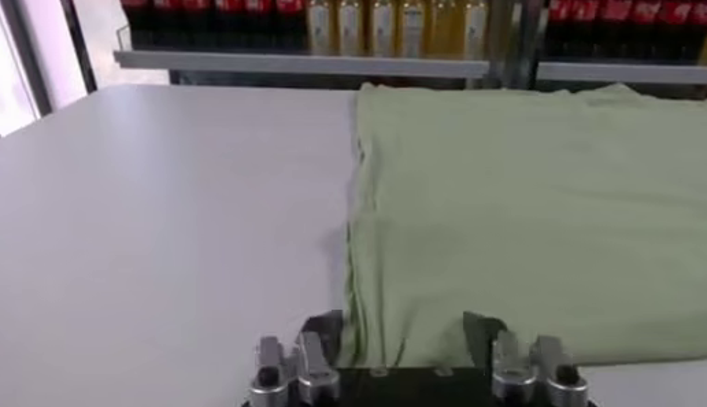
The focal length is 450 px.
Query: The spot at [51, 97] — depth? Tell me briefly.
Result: It's about 189.0 centimeters away.
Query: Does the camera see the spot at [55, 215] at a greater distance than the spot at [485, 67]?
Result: no
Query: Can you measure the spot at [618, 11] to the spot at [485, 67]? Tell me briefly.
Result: It's about 33.3 centimeters.
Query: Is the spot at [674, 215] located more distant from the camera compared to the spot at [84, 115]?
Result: no
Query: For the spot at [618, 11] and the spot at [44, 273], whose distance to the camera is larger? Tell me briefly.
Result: The spot at [618, 11], by depth.
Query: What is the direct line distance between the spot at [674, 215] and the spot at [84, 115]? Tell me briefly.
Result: About 57.8 centimeters, straight-line.
